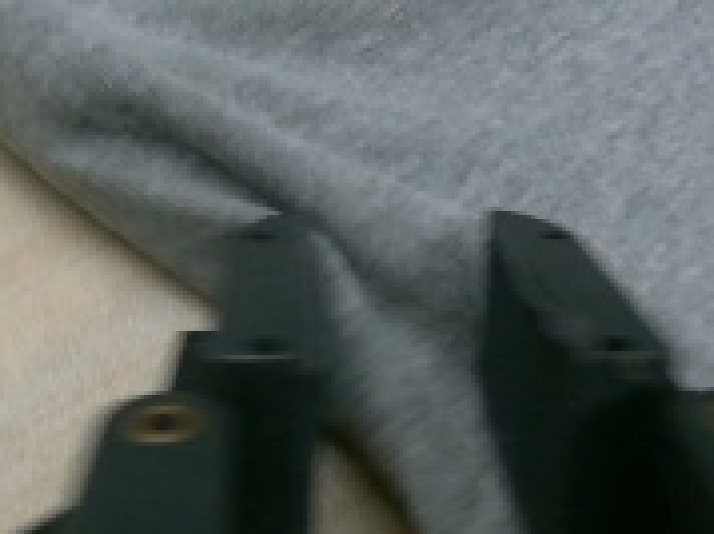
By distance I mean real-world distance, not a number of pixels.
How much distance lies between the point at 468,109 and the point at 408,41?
0.045 feet

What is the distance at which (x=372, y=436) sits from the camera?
9.0 centimetres

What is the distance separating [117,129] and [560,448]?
0.061 m

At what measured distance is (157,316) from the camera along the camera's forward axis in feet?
0.326

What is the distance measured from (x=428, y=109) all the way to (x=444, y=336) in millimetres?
32

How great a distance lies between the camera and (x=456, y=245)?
0.098m

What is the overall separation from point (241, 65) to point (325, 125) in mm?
14

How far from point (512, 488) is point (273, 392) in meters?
0.029

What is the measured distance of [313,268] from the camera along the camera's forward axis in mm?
90

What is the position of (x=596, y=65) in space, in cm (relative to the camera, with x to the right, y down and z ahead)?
(3.4, -2.8, 12.1)

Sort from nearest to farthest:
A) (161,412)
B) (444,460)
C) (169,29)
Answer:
1. (161,412)
2. (444,460)
3. (169,29)

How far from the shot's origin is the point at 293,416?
7.3cm

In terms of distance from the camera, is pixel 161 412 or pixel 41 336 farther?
pixel 41 336

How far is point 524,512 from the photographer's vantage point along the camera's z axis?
0.084 m

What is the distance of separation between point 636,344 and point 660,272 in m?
0.032

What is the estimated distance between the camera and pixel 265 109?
10.7cm

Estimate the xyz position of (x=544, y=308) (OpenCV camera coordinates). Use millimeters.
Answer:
(17, 4, 81)

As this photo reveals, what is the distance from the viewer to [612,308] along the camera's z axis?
8.1 cm

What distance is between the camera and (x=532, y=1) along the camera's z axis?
12.5cm

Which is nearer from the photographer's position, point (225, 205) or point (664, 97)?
point (225, 205)

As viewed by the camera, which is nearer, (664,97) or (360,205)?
(360,205)

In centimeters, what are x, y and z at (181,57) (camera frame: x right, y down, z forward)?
(-2.2, -2.6, 10.7)

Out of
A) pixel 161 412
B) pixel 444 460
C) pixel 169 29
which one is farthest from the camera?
pixel 169 29
